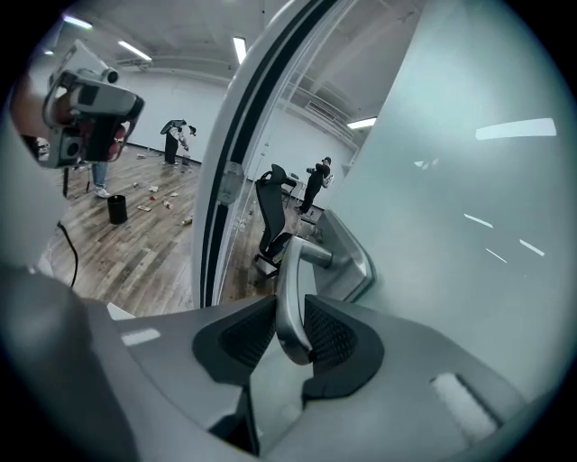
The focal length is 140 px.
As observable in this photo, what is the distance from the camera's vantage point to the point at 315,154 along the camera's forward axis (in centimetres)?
367.8

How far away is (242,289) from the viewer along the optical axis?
1.116 metres

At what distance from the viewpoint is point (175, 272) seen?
884mm

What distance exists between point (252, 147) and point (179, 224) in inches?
65.11

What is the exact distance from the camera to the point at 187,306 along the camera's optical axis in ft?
2.452

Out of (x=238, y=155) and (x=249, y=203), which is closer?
(x=238, y=155)

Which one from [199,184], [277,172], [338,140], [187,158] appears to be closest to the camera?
[199,184]

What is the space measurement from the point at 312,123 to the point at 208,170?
4.156m

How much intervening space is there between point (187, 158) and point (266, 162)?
2098mm

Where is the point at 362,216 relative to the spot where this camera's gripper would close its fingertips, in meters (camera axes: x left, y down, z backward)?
(-0.089, -0.065, -0.037)

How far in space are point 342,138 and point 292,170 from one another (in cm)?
178.7

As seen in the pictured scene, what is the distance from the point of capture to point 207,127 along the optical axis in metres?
2.608

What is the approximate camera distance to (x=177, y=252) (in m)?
1.038

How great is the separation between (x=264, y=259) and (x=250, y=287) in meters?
0.332

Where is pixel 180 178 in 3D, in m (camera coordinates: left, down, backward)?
(2.199, -0.964, -2.181)

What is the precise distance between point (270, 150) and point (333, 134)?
1.912 m

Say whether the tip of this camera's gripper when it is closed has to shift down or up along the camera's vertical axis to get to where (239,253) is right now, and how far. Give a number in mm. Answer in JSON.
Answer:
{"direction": "down", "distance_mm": 246}

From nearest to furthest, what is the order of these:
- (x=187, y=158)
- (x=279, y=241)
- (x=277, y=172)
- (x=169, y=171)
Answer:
(x=277, y=172)
(x=279, y=241)
(x=169, y=171)
(x=187, y=158)

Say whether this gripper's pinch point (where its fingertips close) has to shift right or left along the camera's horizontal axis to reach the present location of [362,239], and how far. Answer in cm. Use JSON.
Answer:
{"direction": "right", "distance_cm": 8.3}

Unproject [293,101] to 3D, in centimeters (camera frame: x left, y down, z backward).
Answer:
(-5.8, -317.8, -272.3)

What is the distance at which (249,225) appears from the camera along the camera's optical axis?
6.529 ft

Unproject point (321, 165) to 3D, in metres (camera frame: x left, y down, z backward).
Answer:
(-0.684, -1.381, -2.879)

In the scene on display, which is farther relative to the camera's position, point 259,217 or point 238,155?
point 259,217

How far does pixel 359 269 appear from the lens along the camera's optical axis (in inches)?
4.44

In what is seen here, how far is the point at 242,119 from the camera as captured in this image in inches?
6.73

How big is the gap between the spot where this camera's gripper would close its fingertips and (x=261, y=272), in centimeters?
138.3

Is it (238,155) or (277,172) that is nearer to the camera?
(238,155)
